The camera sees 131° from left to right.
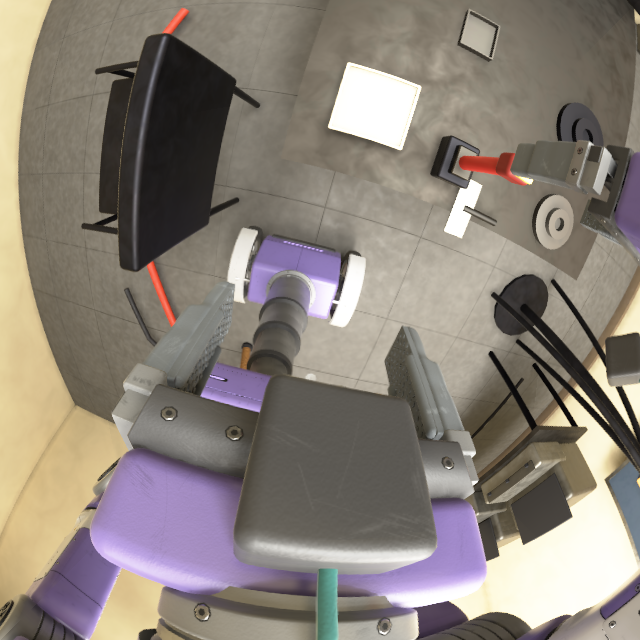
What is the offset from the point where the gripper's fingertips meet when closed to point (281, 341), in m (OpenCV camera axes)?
(-0.099, 0.054, 0.579)

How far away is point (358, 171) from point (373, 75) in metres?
0.200

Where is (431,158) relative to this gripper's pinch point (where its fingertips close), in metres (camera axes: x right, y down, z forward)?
(0.224, -0.323, 0.305)

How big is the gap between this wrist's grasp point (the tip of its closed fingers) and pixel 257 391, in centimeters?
33.5

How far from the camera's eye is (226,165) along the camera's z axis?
115.2cm

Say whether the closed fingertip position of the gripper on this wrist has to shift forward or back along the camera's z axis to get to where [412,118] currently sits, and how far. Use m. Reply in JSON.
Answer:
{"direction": "forward", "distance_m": 0.265}

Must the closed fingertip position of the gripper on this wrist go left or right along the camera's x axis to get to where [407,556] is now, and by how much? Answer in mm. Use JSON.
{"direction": "right", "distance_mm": 16}

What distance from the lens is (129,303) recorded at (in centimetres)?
158.2

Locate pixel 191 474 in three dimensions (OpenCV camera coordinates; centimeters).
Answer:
(-2.8, 3.4, 5.0)

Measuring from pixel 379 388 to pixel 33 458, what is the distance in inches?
138.97

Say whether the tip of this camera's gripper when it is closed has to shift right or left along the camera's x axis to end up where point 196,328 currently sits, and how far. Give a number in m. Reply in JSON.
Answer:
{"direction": "left", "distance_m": 0.048}

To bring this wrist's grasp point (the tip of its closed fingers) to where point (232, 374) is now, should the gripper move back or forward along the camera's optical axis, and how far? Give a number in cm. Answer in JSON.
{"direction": "forward", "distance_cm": 31.2}

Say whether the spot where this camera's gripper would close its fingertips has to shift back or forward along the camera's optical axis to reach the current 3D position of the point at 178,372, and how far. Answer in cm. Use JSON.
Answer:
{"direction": "back", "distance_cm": 7.2}

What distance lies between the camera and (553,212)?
0.457m

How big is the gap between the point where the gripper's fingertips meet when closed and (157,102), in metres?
0.526

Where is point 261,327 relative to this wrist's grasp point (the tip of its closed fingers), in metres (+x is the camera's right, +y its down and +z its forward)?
(-0.163, 0.018, 0.626)

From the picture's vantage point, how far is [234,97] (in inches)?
38.16

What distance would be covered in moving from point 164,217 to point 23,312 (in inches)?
95.55

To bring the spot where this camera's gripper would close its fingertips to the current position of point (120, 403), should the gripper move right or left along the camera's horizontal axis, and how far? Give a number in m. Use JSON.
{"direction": "left", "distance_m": 0.058}

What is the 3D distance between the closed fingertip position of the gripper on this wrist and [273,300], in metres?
0.742
